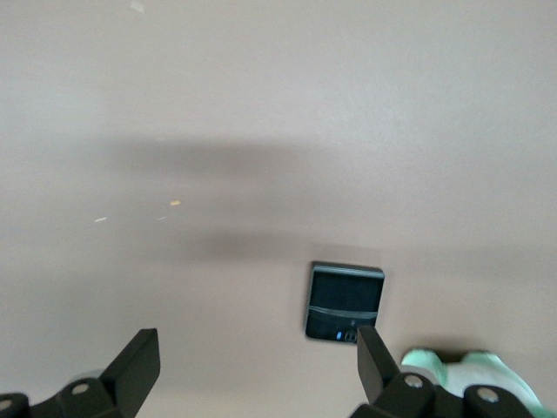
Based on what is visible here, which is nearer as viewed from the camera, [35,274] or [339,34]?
[339,34]

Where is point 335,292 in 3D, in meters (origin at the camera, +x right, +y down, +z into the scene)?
(0.055, 0.082, 0.336)

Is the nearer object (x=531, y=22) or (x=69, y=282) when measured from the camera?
(x=531, y=22)

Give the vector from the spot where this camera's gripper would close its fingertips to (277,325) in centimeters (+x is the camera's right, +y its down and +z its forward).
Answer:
(0.7, 6.2, 19.3)

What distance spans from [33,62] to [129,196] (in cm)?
14.7

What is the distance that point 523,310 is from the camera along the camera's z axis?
1.119 ft

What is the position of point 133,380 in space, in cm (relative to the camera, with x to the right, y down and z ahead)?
(-5.4, 6.3, 12.3)

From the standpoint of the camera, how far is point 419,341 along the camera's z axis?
35.4 centimetres

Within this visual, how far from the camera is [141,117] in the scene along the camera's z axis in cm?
31.5

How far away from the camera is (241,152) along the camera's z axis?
0.319 metres

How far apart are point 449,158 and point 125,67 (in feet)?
1.016

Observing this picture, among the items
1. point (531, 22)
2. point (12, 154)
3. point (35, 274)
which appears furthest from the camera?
point (35, 274)

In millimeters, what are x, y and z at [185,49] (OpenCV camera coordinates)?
(-85, -144, 300)

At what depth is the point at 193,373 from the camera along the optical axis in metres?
0.374

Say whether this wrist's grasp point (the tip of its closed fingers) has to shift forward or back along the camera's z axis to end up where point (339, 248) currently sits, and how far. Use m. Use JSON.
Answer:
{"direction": "forward", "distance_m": 0.172}

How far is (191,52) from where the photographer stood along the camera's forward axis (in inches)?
11.83

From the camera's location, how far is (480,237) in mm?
327

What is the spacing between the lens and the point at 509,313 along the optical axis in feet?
1.124

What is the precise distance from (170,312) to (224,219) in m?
0.121

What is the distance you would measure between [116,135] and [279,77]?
6.46 inches

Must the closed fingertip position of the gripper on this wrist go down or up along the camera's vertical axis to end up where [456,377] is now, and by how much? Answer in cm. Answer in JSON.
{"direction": "down", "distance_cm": 9.4}

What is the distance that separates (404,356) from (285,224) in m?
0.192

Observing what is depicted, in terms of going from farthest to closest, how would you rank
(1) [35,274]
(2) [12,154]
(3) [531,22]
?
(1) [35,274]
(2) [12,154]
(3) [531,22]

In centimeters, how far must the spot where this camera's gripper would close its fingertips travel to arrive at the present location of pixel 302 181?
18.4

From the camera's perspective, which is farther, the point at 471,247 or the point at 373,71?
the point at 471,247

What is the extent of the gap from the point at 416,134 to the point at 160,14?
25.3 centimetres

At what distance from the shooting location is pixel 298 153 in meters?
0.317
